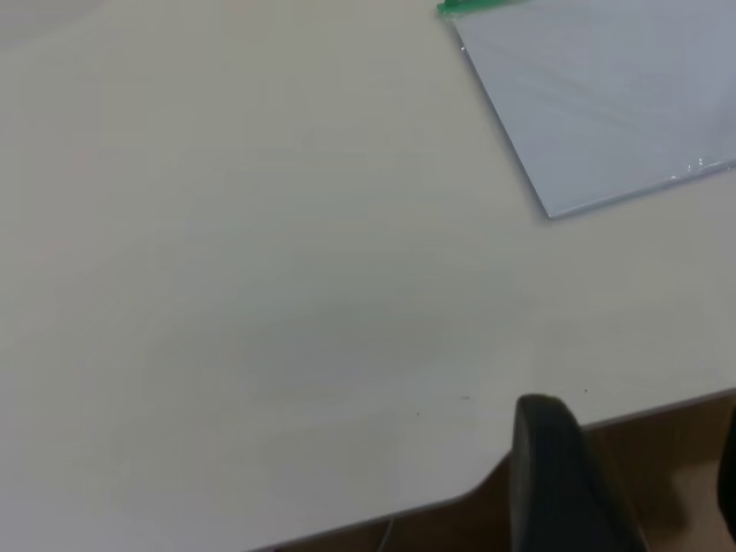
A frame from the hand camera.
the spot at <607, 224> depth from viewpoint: 20.9 inches
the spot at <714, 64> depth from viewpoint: 23.5 inches
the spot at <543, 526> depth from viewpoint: 3.3 inches
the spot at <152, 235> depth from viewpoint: 21.6 inches
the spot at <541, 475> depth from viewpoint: 3.8 inches
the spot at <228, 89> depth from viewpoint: 24.1 inches
